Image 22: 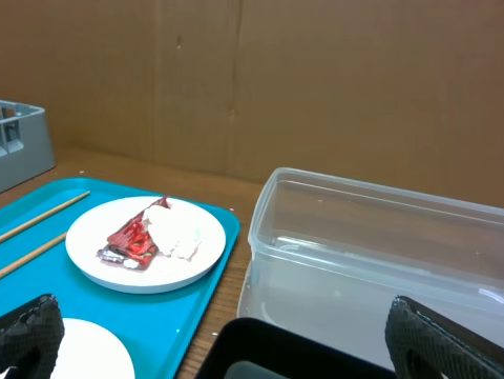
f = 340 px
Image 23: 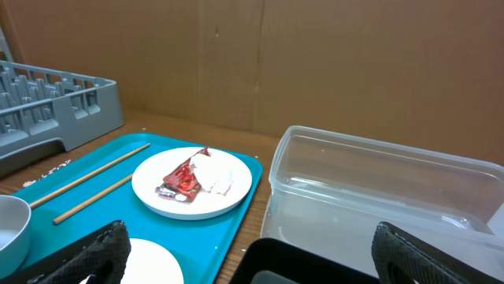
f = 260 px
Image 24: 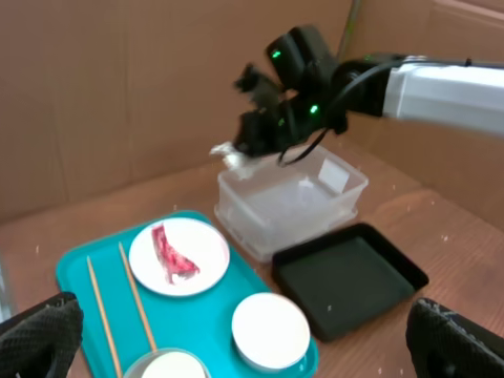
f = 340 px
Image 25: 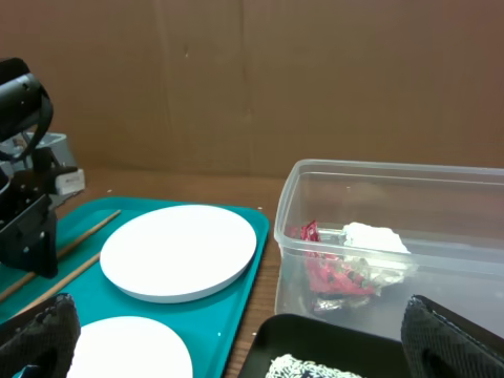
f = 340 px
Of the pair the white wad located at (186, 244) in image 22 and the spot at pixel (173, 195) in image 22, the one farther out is the spot at pixel (173, 195) in image 22.
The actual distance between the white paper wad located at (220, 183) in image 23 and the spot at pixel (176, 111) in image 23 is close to three hundred forty-six millimetres.
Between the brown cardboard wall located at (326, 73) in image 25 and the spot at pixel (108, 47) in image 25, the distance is three hundred eighty-eight millimetres.
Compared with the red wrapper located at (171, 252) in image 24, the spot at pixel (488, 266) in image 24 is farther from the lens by one hundred twenty-nine millimetres.
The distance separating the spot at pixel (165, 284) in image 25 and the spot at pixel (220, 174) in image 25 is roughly three hundred twenty-eight millimetres.
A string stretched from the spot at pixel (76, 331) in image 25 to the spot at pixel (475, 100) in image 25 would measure five hundred eighty-seven millimetres.
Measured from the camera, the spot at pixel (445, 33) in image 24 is eight hundred forty-five millimetres away.
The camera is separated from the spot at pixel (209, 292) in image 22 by three hundred forty-three millimetres.
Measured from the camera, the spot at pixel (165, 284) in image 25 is three hundred sixty millimetres away.
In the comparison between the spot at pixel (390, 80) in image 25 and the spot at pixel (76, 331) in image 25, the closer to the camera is the spot at pixel (76, 331) in image 25.
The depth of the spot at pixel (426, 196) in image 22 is four hundred ten millimetres.
